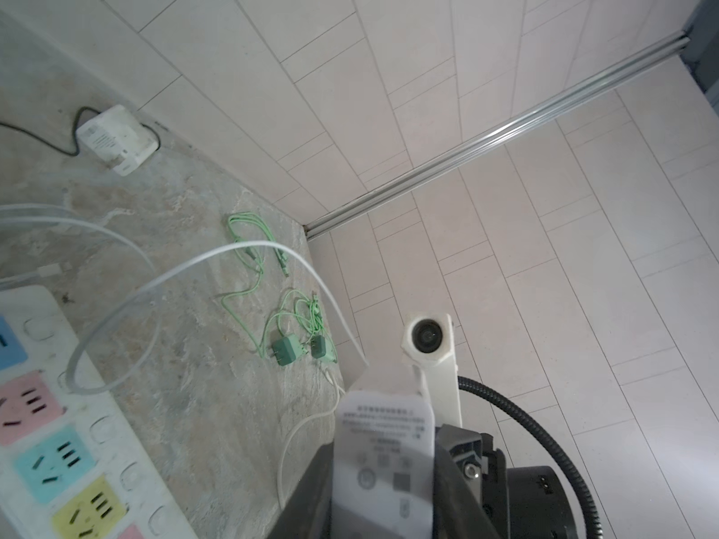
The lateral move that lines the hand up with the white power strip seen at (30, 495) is 0.217 m left.
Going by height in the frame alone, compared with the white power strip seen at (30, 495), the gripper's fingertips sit higher.
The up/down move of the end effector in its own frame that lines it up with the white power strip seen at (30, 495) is 0.106 m down.
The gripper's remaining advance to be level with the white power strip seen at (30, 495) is 0.054 m.
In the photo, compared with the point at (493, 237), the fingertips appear lower.
